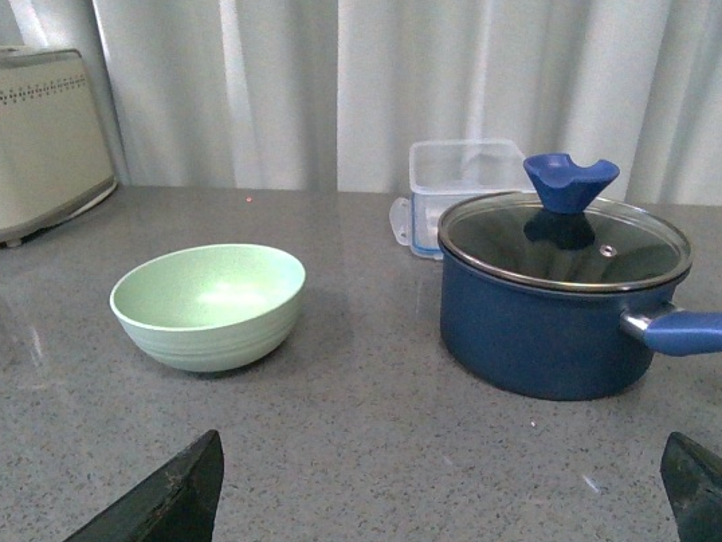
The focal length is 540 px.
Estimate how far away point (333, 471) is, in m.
0.307
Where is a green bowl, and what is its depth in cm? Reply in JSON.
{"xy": [210, 306], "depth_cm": 44.2}
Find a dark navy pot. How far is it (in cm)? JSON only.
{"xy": [562, 299], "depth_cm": 31.7}
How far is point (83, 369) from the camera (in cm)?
39.3
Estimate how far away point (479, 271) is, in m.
0.336
